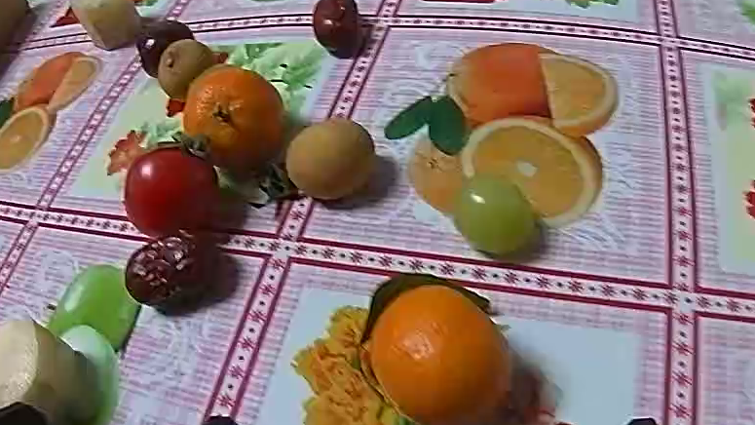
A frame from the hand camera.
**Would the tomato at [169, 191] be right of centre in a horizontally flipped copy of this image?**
yes

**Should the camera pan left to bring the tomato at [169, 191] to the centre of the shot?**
yes

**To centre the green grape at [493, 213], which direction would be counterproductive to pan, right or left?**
left

